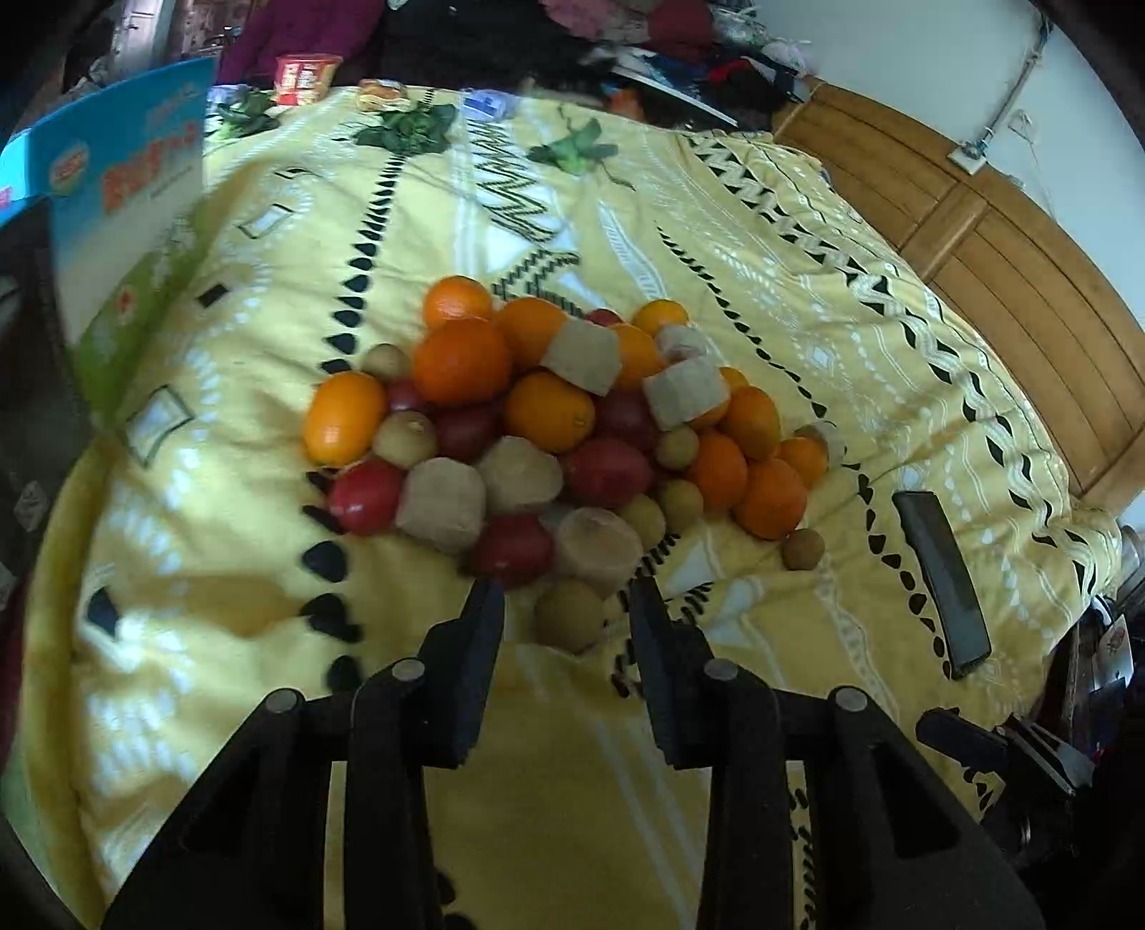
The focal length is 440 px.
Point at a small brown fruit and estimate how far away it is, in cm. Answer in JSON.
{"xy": [571, 616], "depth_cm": 14.3}
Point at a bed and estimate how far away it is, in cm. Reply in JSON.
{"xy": [824, 301], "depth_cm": 46.5}
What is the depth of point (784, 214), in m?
0.63
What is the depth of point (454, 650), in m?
0.09
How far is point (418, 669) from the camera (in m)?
0.08
